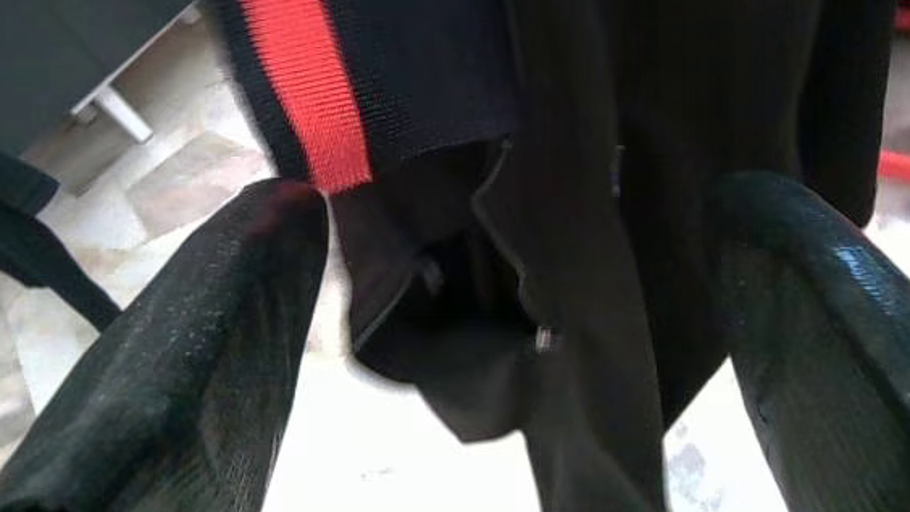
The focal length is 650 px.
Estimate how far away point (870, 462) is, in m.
0.061
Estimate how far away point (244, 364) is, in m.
0.065
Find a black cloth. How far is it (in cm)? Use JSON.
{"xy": [184, 412], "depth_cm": 5.7}
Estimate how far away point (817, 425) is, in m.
0.068
